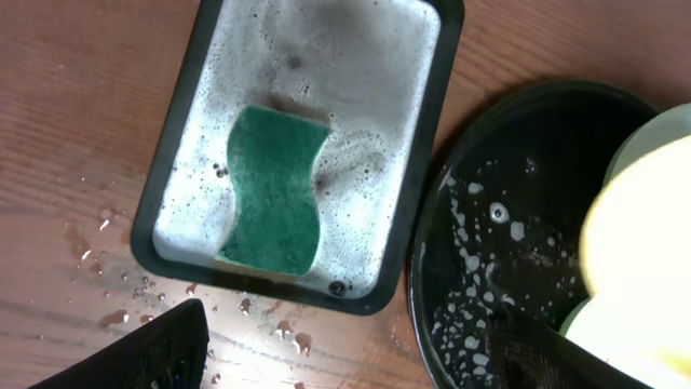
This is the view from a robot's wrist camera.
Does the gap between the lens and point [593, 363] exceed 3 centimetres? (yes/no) Yes.
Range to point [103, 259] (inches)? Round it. About 10 inches.
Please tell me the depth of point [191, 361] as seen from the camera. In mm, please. About 87 millimetres.
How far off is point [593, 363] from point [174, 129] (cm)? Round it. About 26 centimetres.
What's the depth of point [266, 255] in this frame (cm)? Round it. About 25 centimetres.
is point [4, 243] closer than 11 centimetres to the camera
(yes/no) No.
